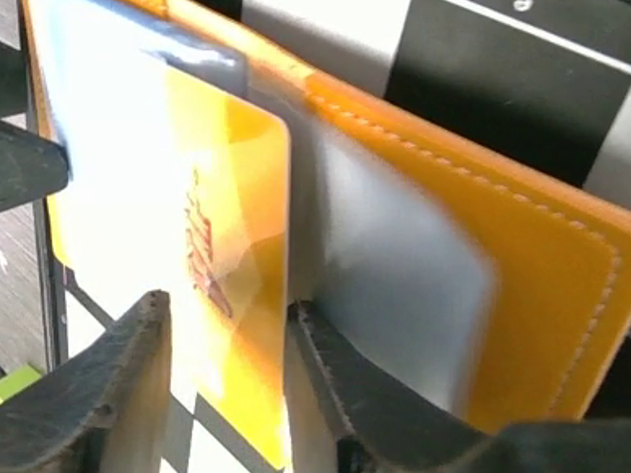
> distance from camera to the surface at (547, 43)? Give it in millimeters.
Looks like 101 mm.
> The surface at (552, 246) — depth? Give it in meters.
Around 0.104 m.
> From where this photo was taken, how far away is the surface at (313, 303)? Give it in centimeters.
The camera is 13.9 cm from the surface at (313, 303).
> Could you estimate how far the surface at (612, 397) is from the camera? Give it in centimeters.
11.5 cm, roughly.
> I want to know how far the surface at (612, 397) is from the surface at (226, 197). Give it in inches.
~3.0 in
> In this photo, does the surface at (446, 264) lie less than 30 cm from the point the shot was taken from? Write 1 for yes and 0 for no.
1
